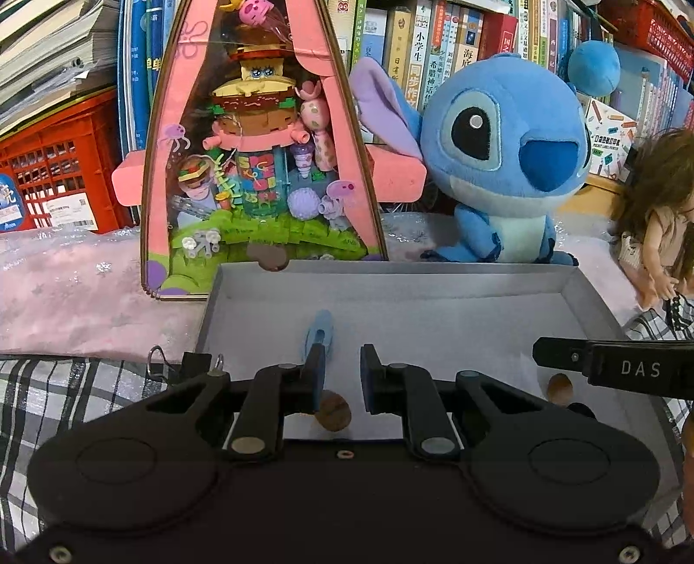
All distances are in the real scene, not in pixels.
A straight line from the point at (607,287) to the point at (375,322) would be 0.285m long.
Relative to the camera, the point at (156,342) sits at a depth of 0.183m.
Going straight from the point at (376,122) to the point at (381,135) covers 0.011m.
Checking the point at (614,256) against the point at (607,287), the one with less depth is the point at (607,287).
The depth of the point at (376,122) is 0.212m.
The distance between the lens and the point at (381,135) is 0.214m.
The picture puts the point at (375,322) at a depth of 0.209m.
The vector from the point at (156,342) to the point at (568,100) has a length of 0.323m.
